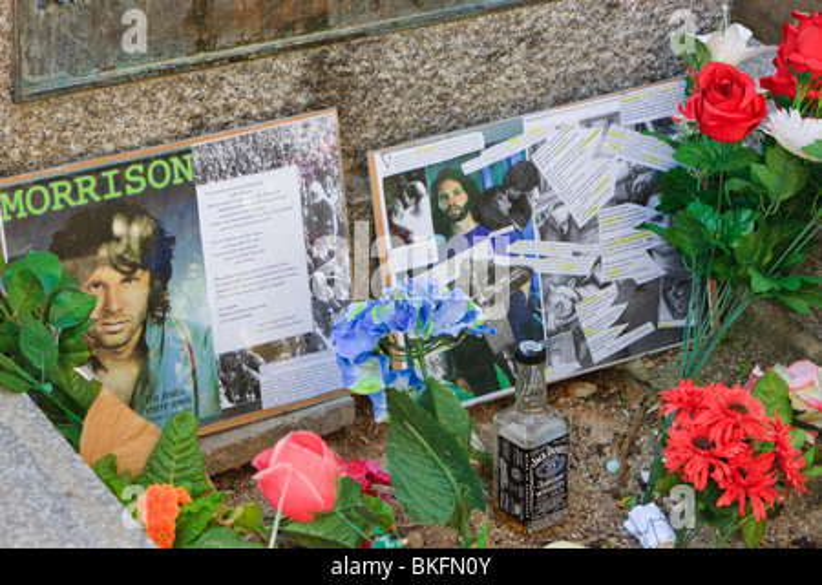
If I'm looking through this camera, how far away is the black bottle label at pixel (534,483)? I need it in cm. 171.0 cm
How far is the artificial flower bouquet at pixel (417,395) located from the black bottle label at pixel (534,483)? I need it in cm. 17.8 cm
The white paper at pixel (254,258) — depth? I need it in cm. 184.4 cm
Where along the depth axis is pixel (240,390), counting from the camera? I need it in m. 1.872 m
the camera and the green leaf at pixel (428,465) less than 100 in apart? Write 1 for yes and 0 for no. 1
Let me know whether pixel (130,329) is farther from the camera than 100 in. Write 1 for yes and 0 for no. 0
